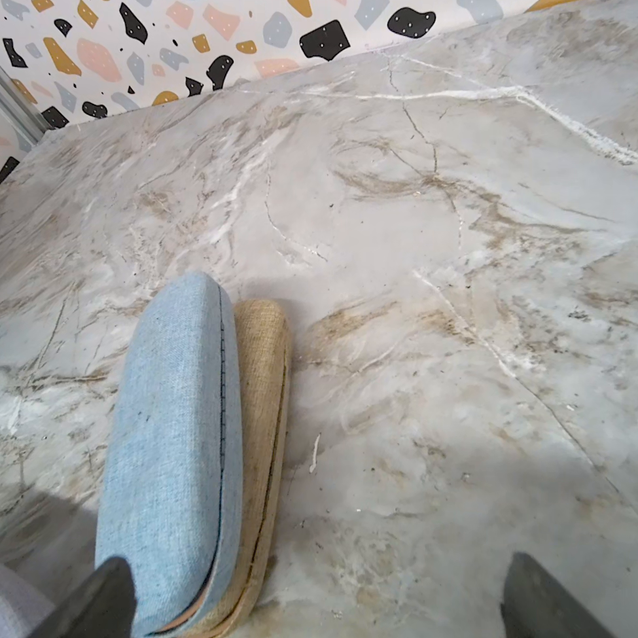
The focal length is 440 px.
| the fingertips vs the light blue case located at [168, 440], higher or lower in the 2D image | Lower. |
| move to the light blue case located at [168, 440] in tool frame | Left: 6 cm, down: 3 cm, forward: 7 cm. |
